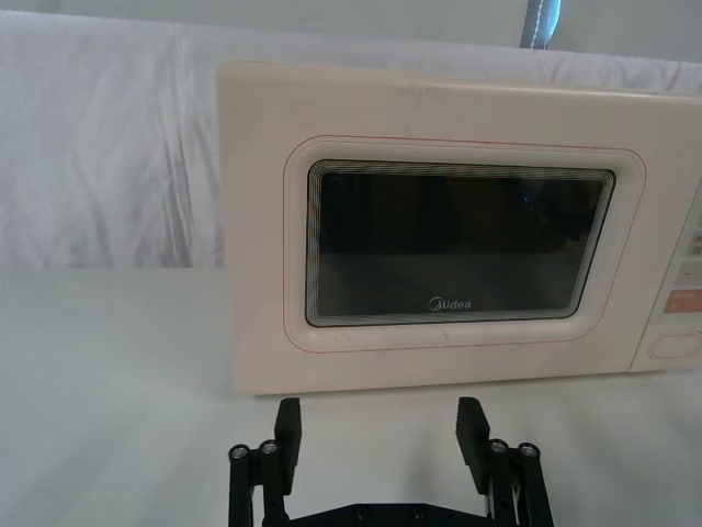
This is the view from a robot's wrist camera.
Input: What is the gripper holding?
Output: Nothing, it's empty
Input: How far back from the lens is the plain pill-shaped button seen at (676, 345), in inches? Format: JSON
Output: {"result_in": 15.5}
Input: What depth would a depth sensor at the camera report for the point at (620, 371), in inches? Format: JSON
Output: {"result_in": 15.8}
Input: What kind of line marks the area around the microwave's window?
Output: A thin red rounded outline
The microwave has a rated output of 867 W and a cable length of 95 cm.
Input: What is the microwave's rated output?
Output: The microwave's rated output is 867 W.
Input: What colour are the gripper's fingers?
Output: The gripper's fingers are black.
